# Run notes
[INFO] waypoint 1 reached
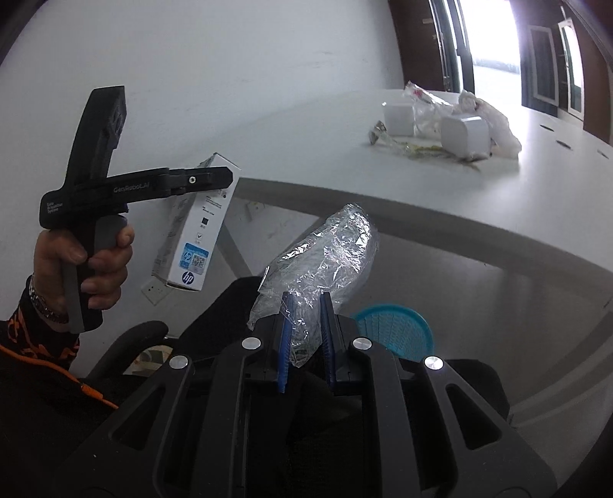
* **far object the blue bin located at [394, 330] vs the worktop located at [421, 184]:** the blue bin
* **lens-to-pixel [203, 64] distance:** 609mm
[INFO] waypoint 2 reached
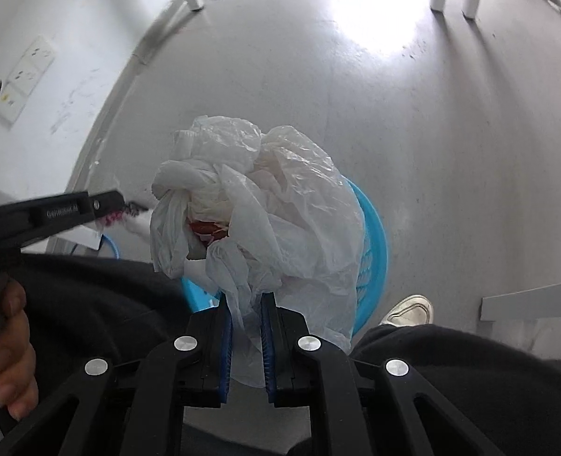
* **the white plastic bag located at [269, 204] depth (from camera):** 118mm
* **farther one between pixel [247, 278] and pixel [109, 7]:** pixel [109, 7]
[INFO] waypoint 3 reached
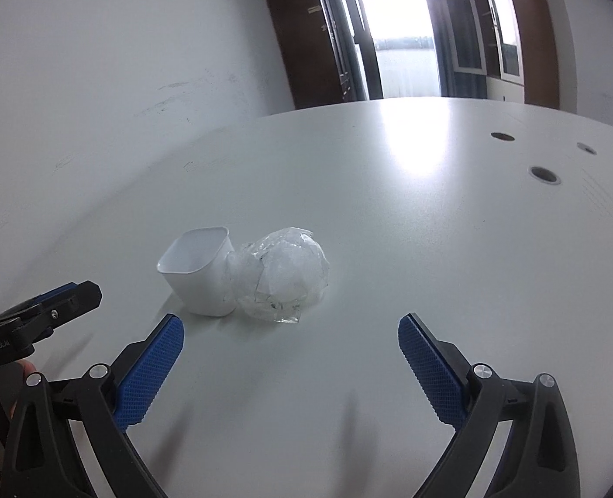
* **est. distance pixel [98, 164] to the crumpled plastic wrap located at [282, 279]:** 808mm
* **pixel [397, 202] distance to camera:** 304mm
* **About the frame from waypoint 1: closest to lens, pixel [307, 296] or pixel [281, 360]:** pixel [281, 360]
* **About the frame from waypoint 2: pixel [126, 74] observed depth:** 807mm
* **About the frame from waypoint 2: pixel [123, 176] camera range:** 731mm
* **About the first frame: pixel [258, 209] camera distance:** 1023mm
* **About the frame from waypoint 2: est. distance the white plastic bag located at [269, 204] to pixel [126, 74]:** 1020mm
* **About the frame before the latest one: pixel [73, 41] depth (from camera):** 543mm
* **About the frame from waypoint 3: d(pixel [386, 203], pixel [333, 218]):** 67mm
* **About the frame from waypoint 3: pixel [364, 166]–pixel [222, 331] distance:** 316mm
